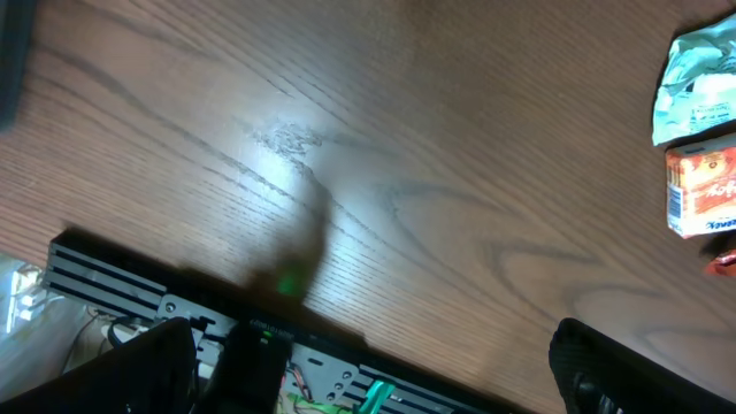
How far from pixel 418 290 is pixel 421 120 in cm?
16.5

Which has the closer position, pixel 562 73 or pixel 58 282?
pixel 562 73

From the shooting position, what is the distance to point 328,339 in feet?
1.257

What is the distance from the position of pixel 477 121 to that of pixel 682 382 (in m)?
0.245

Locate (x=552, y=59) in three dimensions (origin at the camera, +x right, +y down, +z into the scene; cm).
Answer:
(13.0, -10.6, 26.4)

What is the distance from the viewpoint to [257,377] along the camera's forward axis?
0.346 metres

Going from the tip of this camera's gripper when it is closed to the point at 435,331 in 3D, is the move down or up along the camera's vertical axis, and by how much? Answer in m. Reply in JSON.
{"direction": "down", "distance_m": 0.094}

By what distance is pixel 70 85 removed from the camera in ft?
0.924

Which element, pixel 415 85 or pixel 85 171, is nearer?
pixel 415 85

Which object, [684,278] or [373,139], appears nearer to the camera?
[373,139]

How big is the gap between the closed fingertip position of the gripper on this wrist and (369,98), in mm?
219

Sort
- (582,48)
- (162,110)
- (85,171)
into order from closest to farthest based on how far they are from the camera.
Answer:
(582,48), (162,110), (85,171)

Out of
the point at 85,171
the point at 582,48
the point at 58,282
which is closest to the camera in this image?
the point at 582,48

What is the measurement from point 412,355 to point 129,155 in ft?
1.088

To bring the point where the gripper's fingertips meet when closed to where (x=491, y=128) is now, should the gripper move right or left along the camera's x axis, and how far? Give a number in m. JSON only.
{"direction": "right", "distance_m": 0.094}

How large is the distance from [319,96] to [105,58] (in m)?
0.159

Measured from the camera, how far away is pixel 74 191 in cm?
32.2

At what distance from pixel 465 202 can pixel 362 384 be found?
22.1cm

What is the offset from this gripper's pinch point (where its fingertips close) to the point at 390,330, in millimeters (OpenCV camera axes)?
(21, 93, 291)

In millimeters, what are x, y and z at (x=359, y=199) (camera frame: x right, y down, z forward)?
(-10, -7, 319)

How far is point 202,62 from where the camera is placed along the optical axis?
27.2cm

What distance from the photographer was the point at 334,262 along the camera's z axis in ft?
1.144

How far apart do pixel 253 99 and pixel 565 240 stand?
29.0cm

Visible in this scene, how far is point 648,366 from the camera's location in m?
0.067

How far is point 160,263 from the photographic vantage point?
0.355 m

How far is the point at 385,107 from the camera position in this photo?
0.930 ft

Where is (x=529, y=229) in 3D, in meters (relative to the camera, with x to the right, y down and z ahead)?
(0.140, 0.019, 0.328)
